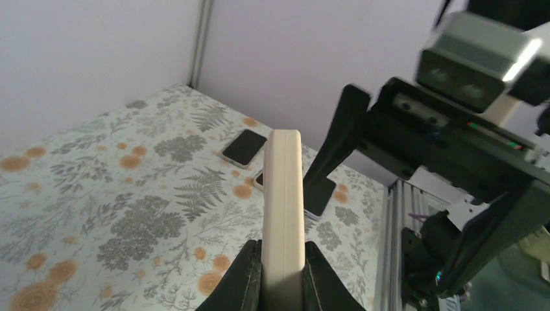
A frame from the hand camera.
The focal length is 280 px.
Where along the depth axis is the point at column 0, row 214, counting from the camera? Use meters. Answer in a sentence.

The camera is separated from the point at column 0, row 214 by 0.415 m.

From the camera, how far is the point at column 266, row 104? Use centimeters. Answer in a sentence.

Relative to the camera, the point at column 266, row 104 sits at a depth of 88.7 cm.

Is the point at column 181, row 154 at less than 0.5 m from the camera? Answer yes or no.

no

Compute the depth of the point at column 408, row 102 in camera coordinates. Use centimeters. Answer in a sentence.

Along the camera's viewing axis, the point at column 408, row 102 is 19.8 cm out.

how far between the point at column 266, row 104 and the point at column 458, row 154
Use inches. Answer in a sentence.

Measured point to point, the point at column 266, row 104 and the point at column 458, row 154 are 29.1 in apart.

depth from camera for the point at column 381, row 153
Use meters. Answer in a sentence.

The camera is separated from the point at column 381, row 153 by 0.229 m.

